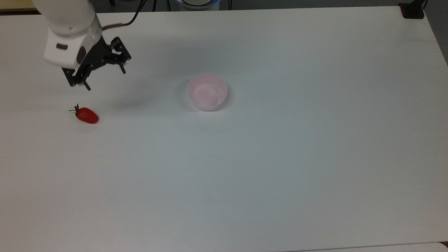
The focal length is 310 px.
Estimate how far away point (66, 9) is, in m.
0.517
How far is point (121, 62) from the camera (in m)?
0.748
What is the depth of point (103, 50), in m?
0.658
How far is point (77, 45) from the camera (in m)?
0.574
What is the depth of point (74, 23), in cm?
55.1
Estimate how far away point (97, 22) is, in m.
0.602
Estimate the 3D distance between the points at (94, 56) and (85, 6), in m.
0.121
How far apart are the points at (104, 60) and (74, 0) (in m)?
0.196
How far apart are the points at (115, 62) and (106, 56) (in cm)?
3.0
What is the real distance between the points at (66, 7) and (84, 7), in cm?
3.7
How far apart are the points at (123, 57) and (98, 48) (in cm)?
10.5
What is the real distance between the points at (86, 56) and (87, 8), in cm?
11.0
